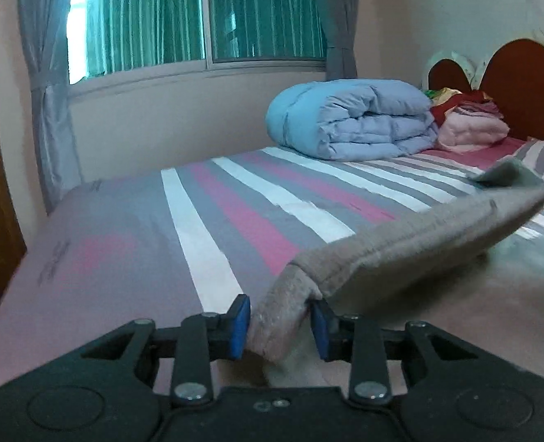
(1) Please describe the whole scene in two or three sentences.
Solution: A gripper with blue fingertips is in front of a bed with grey, white and pink stripes, with a greyish-tan cloth stretching off to the right. A folded light blue comforter and some pink and red fabrics sit toward the back of the bed. Behind it is a pale wall with a window, green curtains and grey drapes.
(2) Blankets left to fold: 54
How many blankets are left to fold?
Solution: 54 blankets
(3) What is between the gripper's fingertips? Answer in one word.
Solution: Cloth
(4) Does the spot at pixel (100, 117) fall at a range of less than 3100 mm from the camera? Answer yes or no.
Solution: yes
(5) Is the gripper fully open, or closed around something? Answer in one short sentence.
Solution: The gripper is closed around something.
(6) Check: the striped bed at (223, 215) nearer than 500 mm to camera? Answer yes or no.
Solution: no
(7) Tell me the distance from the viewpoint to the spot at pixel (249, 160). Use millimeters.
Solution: 1081 mm
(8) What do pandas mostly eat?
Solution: Mostly bamboo
